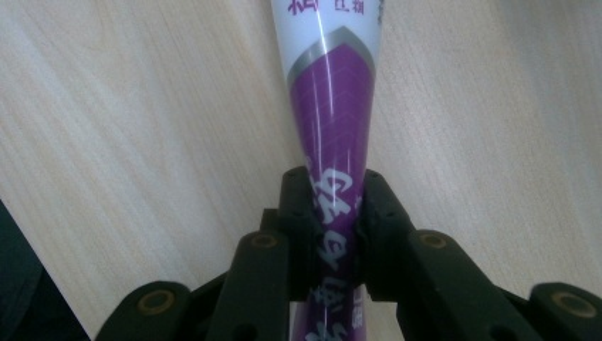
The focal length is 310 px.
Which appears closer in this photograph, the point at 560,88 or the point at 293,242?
the point at 293,242

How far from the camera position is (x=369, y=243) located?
7.6cm

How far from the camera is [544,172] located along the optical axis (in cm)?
11.4

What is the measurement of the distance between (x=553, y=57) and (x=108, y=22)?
153 millimetres

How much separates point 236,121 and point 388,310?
9.2 centimetres

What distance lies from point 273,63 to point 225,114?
25 millimetres

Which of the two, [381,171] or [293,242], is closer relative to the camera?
[293,242]

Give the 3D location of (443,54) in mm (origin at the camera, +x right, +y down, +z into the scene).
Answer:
(49, -40, 106)

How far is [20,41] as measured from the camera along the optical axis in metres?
0.106

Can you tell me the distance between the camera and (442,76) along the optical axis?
4.23 inches

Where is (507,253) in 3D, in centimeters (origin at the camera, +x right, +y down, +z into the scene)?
(8.1, 3.3, 12.0)

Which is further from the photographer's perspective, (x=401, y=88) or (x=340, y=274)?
(x=401, y=88)

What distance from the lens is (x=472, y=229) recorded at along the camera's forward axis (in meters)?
0.118

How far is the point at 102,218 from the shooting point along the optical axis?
119mm

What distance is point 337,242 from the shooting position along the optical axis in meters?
0.079

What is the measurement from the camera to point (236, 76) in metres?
0.108

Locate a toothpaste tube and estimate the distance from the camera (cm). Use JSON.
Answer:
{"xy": [330, 91], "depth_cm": 7.3}

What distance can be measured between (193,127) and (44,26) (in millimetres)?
60
